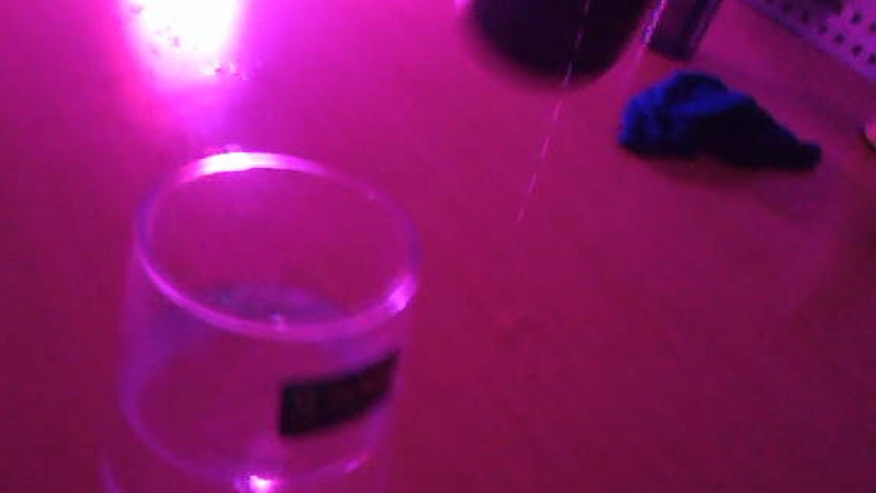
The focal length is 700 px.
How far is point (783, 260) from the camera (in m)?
0.583
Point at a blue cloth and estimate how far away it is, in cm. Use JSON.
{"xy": [713, 120], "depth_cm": 68.4}
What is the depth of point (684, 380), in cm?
45.9
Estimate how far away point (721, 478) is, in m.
0.406
